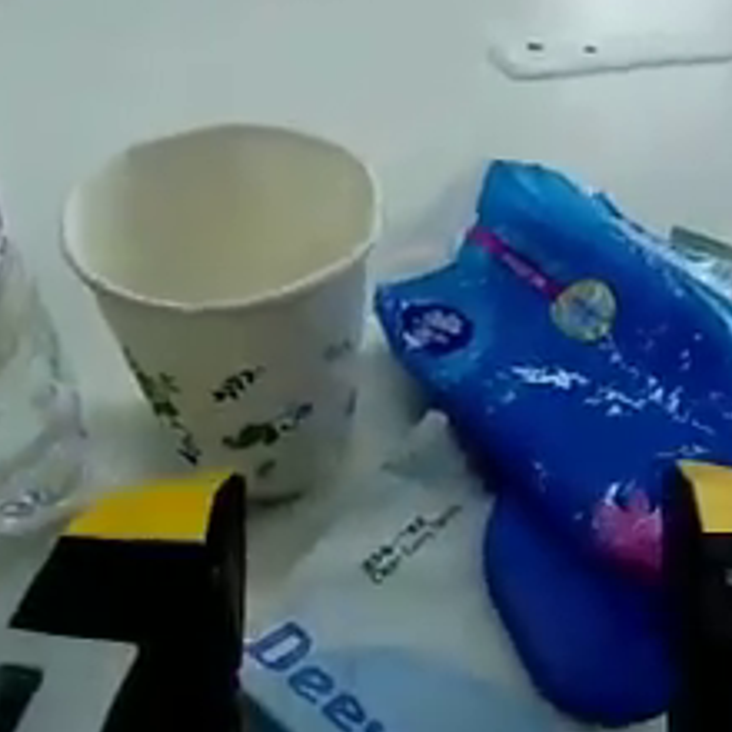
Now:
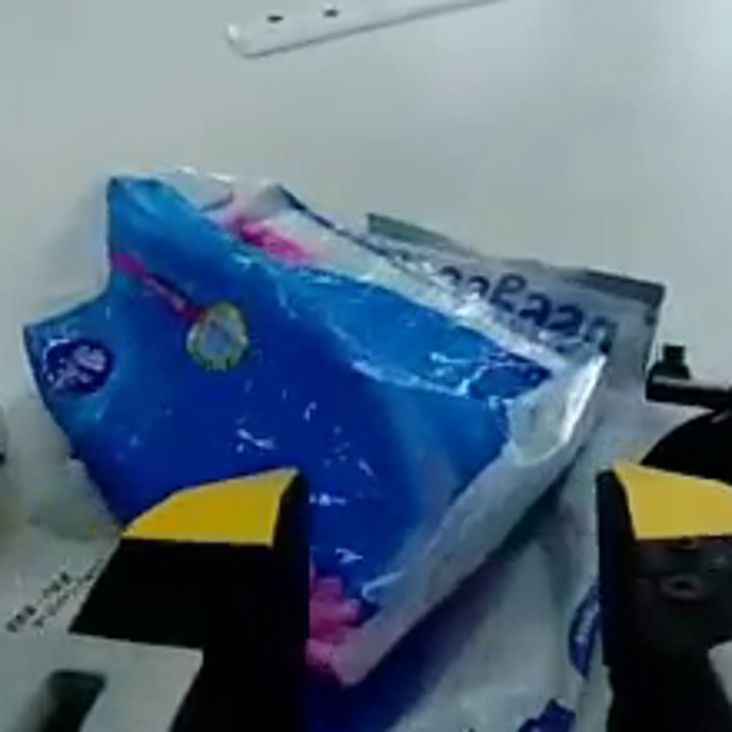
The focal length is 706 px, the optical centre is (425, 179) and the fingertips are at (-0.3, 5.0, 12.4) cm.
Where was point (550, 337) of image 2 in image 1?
out of view
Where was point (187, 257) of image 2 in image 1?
[563, 238]
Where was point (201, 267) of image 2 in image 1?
[575, 248]
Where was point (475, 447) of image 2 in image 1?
out of view
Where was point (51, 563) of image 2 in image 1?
[406, 508]
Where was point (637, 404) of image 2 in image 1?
out of view
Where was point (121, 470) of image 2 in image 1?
[492, 425]
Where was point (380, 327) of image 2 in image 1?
out of view
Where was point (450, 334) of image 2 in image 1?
out of view
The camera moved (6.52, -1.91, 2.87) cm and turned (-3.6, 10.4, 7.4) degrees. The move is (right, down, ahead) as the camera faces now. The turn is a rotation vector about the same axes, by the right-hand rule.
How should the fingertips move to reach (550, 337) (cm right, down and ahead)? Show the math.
Same point in image 1: out of view, so can't triangulate
Estimated depth: about 18.2 cm
Right of the camera = (x - centre x) * depth / focal length = (550 - 425) * 18.2 / 706 = 3.2 cm
Down from the camera = (y - centre y) * depth / focal length = (337 - 179) * 18.2 / 706 = 4.1 cm
From the fingertips = (right, down, depth) - fingertips = (3.2, 4.1, 18.2) - (-0.3, 5.0, 12.4) = (3.5, -0.9, 5.8) cm
Would closing now pinch that exact spot? no
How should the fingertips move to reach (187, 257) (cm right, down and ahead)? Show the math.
Same point in image 1: (563, 238)
Lens distortion: small
Corrected for the turn = (563, 238) rotated by (3.6, -10.4, -7.4) degrees = (437, 183)
Parallax in x = 437 - 187 = 250 px
Pixels from centre = 437 - 425 = 12 px
Depth = (focal length * move right - pixels from centre * move ahead) / parallax = (706 * 6.52 - 12 * 2.87) / 250 = (4603.12 - 34.44) / 250 = 4568.68 / 250 = 18.3 cm
Right of the camera: about -6.5 cm
Down from the camera: about 2.1 cm
From the fingertips = (right, down, depth) - fingertips = (-6.5, 2.1, 18.3) - (-0.3, 5.0, 12.4) = (-6.2, -2.9, 5.9) cm
Would closing now pinch that exact spot? no
